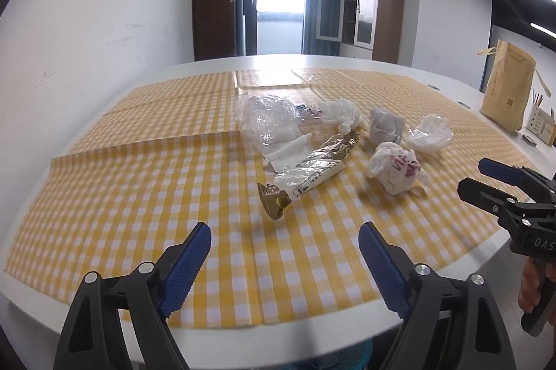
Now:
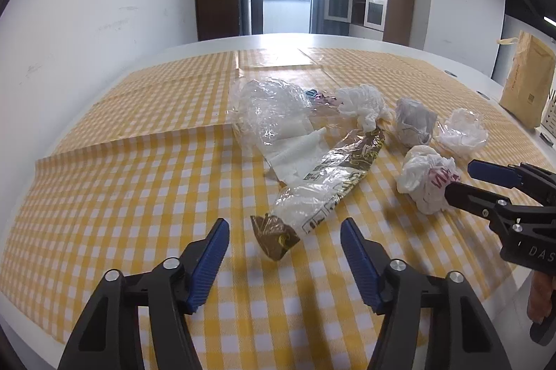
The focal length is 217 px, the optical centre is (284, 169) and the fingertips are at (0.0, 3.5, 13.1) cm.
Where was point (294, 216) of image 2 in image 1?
[287, 186]
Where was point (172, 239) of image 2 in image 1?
[191, 212]
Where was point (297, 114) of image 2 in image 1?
[289, 123]
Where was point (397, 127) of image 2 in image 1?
[371, 131]
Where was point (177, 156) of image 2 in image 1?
[192, 156]
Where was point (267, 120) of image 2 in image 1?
[265, 127]
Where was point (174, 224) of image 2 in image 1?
[192, 203]
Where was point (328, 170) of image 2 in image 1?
[312, 161]
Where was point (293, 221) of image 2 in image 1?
[286, 188]
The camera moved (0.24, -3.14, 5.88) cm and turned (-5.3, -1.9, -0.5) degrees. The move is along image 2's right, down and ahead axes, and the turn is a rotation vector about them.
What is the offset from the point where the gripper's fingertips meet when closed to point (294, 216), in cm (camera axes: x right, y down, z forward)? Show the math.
In image 1: (287, 186)
Lens distortion: small
Without the rotation = (287, 186) rotated by (5.3, 1.9, 0.5) degrees = (294, 166)
Parallax in y = 166 - 216 = -50 px
Pixels from centre = 166 - 169 = -3 px
Depth = (focal length * move down - pixels from centre * move ahead) / parallax = (217 * (-3.14) - (-3) * 5.88) / (-50) = (-681.38 - (-17.64)) / (-50) = -663.74 / (-50) = 13.3 cm
Right of the camera = (x - centre x) * depth / focal length = (294 - 284) * 13.3 / 217 = 0.6 cm
Down from the camera = (y - centre y) * depth / focal length = (216 - 169) * 13.3 / 217 = 2.9 cm
Offset = (right, down, depth) - fingertips = (0.6, 2.9, 13.3) - (0.0, 3.5, 13.1) = (0.6, -0.6, 0.2) cm
Between the fingers? yes
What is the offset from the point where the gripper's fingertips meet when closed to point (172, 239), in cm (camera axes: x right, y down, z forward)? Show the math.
In image 1: (191, 212)
Lens distortion: too large to triangulate
Estimated depth ≈ 15.1 cm
Right of the camera ≈ -8.9 cm
Down from the camera ≈ 5.6 cm
Offset = (right, down, depth) - fingertips = (-8.9, 5.6, 15.1) - (0.0, 3.5, 13.1) = (-8.9, 2.1, 2.0) cm
Between the fingers? no
